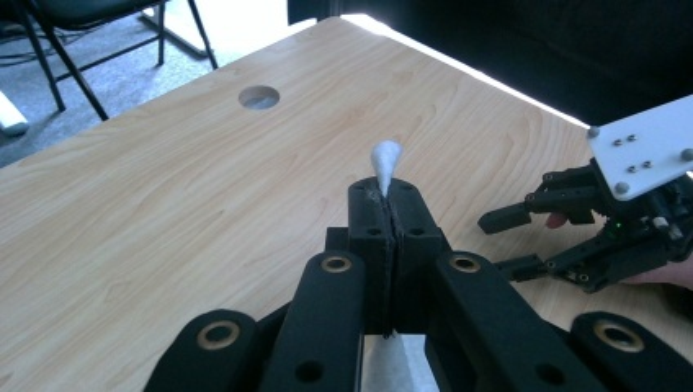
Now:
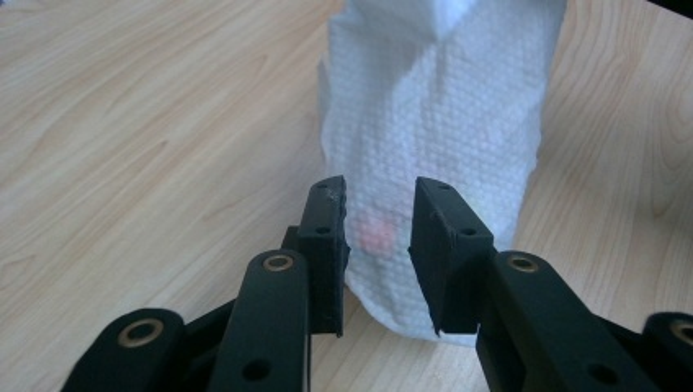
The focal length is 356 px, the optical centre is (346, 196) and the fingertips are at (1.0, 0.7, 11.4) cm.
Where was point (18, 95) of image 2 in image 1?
[129, 173]
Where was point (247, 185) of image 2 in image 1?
[276, 244]
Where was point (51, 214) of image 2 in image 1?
[143, 254]
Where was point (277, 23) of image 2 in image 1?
[306, 132]
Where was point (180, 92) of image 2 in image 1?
[235, 177]
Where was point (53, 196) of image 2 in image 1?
[145, 242]
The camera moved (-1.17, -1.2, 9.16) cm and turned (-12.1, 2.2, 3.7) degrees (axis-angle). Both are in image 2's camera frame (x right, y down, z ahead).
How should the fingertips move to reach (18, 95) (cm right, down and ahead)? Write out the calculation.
Same point in image 1: (129, 173)
Lens distortion: small
Without the rotation = (129, 173) rotated by (12.1, -2.2, -3.7) degrees = (98, 109)
Shift in x = 98 − 18 = 80 px
Pixels from centre = 98 − 346 = -248 px
Depth = (focal length × move right − pixels from centre × move ahead) ÷ shift = (356 × (-1.17) − (-248) × 9.16) ÷ 80 = (-416.52 − (-2271.68)) ÷ 80 = 1855.16 ÷ 80 = 23.2 cm
Right of the camera ≈ -21.6 cm
Down from the camera ≈ -6.6 cm
From the fingertips = (right, down, depth) − fingertips = (-21.6, -6.6, 23.2) − (1.0, 0.7, 11.4) = (-22.6, -7.3, 11.8) cm
Would closing now pinch that exact spot? no
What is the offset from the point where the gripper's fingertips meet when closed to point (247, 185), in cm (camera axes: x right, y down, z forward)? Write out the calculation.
Same point in image 1: (276, 244)
Lens distortion: small
Without the rotation = (276, 244) rotated by (12.1, -2.2, -3.7) degrees = (263, 173)
Shift in x = 263 − 247 = 16 px
Pixels from centre = 263 − 346 = -83 px
Depth = (focal length × move right − pixels from centre × move ahead) ÷ shift = (356 × (-1.17) − (-83) × 9.16) ÷ 16 = (-416.52 − (-760.28)) ÷ 16 = 343.76 ÷ 16 = 21.5 cm
Right of the camera = (x − centre x) × depth ÷ focal length = (247 − 346) × 21.5 ÷ 356 = -6.0 cm
Down from the camera = (y − centre y) × depth ÷ focal length = (185 − 196) × 21.5 ÷ 356 = -0.7 cm
From the fingertips = (right, down, depth) − fingertips = (-6.0, -0.7, 21.5) − (1.0, 0.7, 11.4) = (-7.0, -1.4, 10.1) cm
Would closing now pinch that exact spot? no
